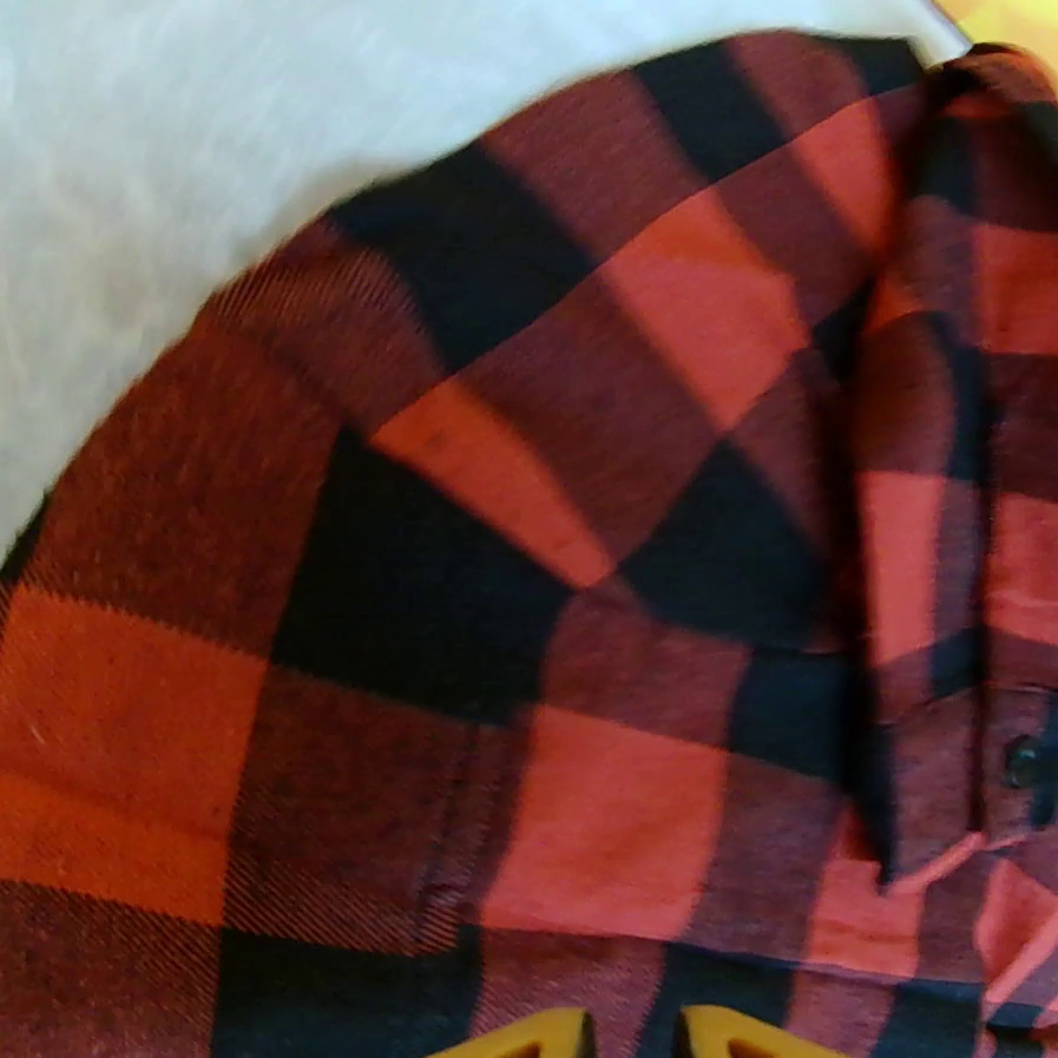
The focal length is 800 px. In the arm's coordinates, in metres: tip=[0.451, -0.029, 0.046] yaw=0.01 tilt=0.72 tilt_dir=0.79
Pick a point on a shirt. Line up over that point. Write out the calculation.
Shirt: at (565, 590)
Going straight down, the gripper lands at: (481, 928)
Gap right in the image ≈ 0.015 m
Gap up in the image ≈ 0.052 m
Image right, in the arm's axes = (cos(yaw), sin(yaw)) = (cos(0.01), sin(0.01)) = (1.000, 0.010)
Image up, in the arm's axes = (-sin(yaw), cos(yaw)) = (-0.010, 1.000)
Move = gap right × image right + gap up × image up = 0.015 × (1.000, 0.010) + 0.052 × (-0.010, 1.000) = (0.014, 0.052) m
Target = tip + move = (0.451, -0.029) + (0.014, 0.052) = (0.465, 0.023) m
Distance to move = √(0.014² + 0.052²) = 0.054 m
Lined up before the move (within 0.02 m)? 0.054 ≥ 0.02, so no
